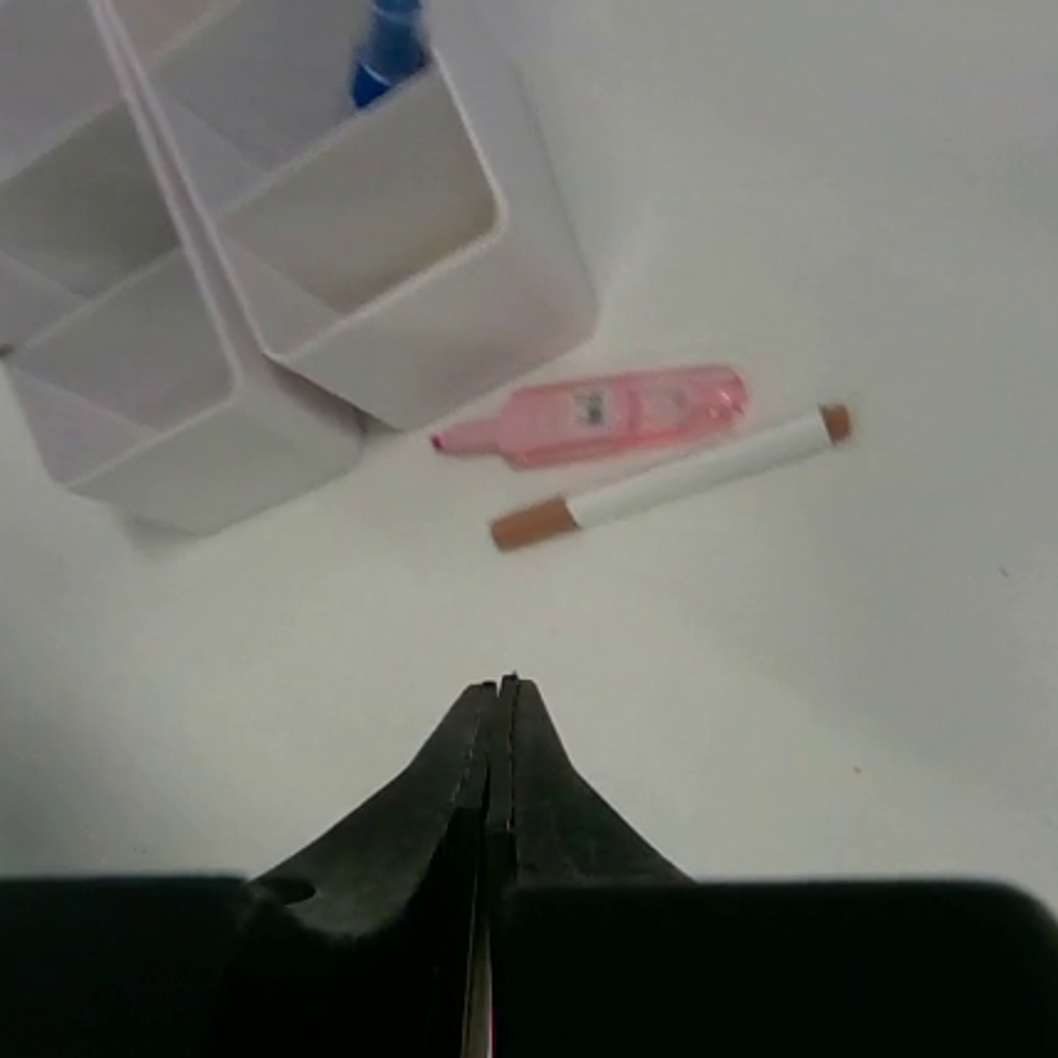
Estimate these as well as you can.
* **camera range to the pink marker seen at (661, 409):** 32.0 cm
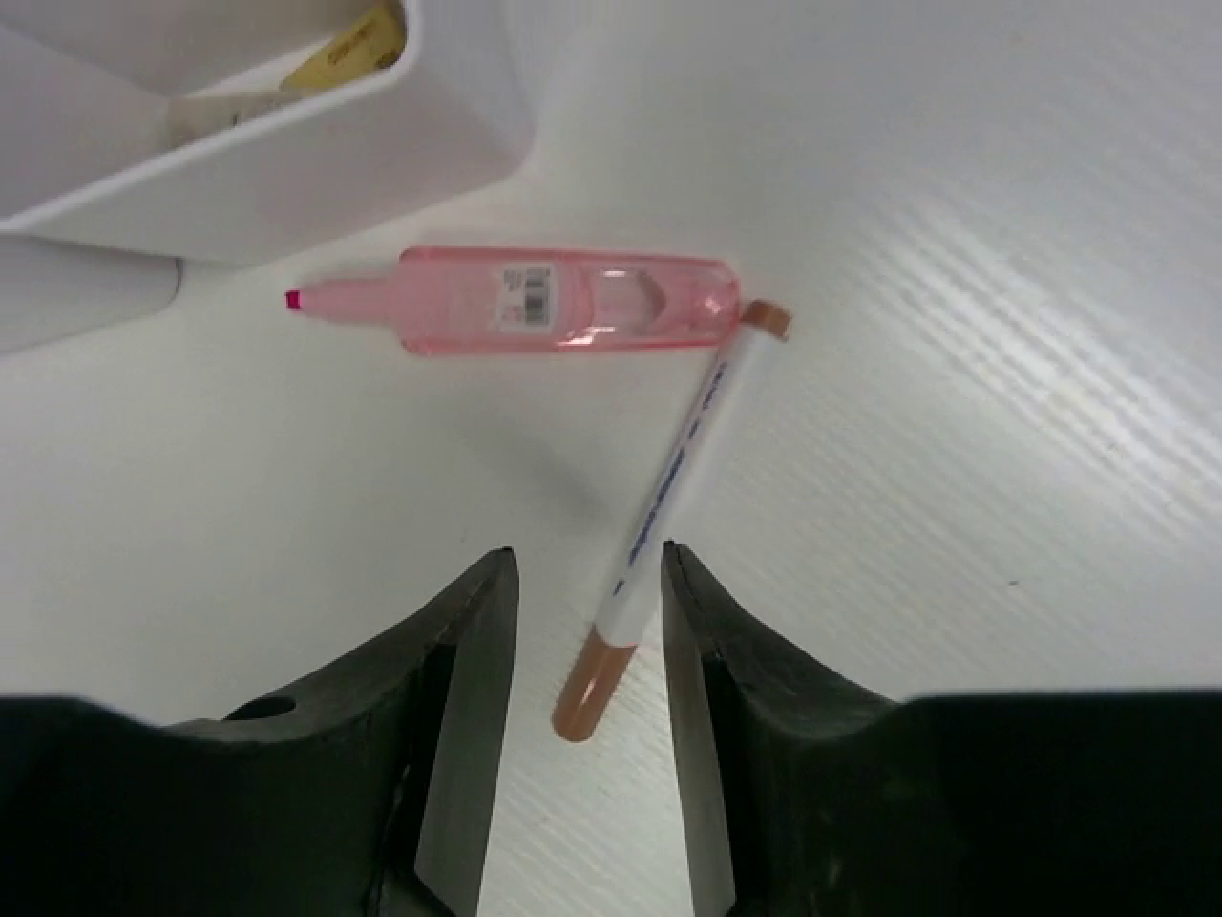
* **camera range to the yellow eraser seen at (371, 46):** 17.3 cm
